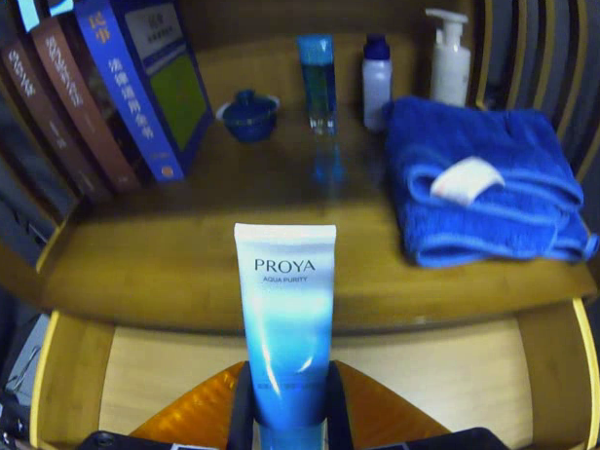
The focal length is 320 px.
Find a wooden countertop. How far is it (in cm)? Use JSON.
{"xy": [188, 267], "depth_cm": 25.2}
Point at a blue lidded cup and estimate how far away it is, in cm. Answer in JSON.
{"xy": [250, 114], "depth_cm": 31.7}
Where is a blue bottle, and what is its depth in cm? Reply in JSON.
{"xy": [318, 83], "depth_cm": 29.5}
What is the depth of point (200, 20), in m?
0.30
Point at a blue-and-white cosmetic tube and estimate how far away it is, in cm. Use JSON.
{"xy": [285, 316], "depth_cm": 11.7}
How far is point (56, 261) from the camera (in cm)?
27.1
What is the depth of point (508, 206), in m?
0.18
